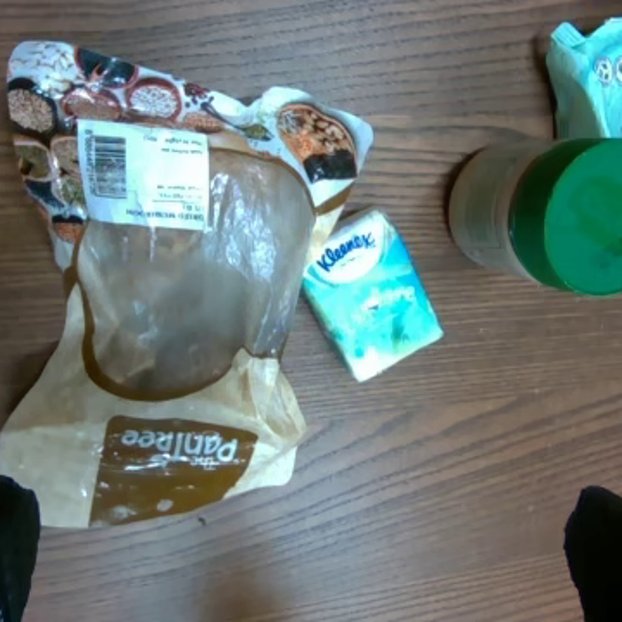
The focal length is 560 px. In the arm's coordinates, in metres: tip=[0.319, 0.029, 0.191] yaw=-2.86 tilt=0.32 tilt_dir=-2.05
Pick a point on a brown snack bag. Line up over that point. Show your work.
Brown snack bag: at (185, 182)
Where the gripper would land: (215, 307)
Offset right in the image ≈ -0.012 m
Offset up in the image ≈ 0.055 m
Image right, in the arm's axes = (cos(yaw), sin(yaw)) = (cos(-2.86), sin(-2.86)) = (-0.961, -0.278)
Image up, in the arm's axes = (-sin(yaw), cos(yaw)) = (0.278, -0.961)
Move = offset right · image right + offset up · image up = -0.012 · (-0.961, -0.278) + 0.055 · (0.278, -0.961) = (0.027, -0.050) m
Goal = tip + move = (0.319, 0.029) + (0.027, -0.050) = (0.346, -0.021) m
Distance to move = √(0.027² + (-0.050)²) = 0.057 m
Lined up already (within 0.02 m)? 0.057 ≥ 0.02, so no
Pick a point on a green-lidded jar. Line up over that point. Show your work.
Green-lidded jar: at (562, 206)
Where the gripper would land: (215, 307)
Offset right in the image ≈ 0.136 m
Offset up in the image ≈ 0.047 m
Image right, in the arm's axes = (cos(yaw), sin(yaw)) = (cos(-2.86), sin(-2.86)) = (-0.961, -0.278)
Image up, in the arm's axes = (-sin(yaw), cos(yaw)) = (0.278, -0.961)
Move = offset right · image right + offset up · image up = 0.136 · (-0.961, -0.278) + 0.047 · (0.278, -0.961) = (-0.118, -0.083) m
Goal = tip + move = (0.319, 0.029) + (-0.118, -0.083) = (0.201, -0.054) m
Distance to move = √((-0.118)² + (-0.083)²) = 0.144 m
Lined up already (within 0.02 m)? 0.144 ≥ 0.02, so no
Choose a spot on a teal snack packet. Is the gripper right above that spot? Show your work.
Teal snack packet: at (612, 68)
Where the gripper would land: (215, 307)
Offset right in the image ≈ 0.200 m
Offset up in the image ≈ 0.114 m
Image right, in the arm's axes = (cos(yaw), sin(yaw)) = (cos(-2.86), sin(-2.86)) = (-0.961, -0.278)
Image up, in the arm's axes = (-sin(yaw), cos(yaw)) = (0.278, -0.961)
Move = offset right · image right + offset up · image up = 0.200 · (-0.961, -0.278) + 0.114 · (0.278, -0.961) = (-0.161, -0.165) m
Goal = tip + move = (0.319, 0.029) + (-0.161, -0.165) = (0.158, -0.136) m
Distance to move = √((-0.161)² + (-0.165)²) = 0.231 m
Lined up (within 0.02 m)? 0.231 ≥ 0.02, so no
